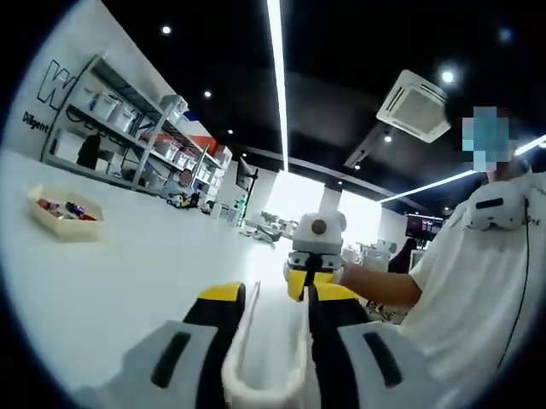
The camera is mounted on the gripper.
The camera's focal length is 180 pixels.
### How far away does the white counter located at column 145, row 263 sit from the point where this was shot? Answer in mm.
229

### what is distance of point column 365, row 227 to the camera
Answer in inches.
210

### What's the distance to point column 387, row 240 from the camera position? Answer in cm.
519

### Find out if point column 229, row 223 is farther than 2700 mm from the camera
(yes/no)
no

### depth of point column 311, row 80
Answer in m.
2.19

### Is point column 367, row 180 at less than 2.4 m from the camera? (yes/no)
no

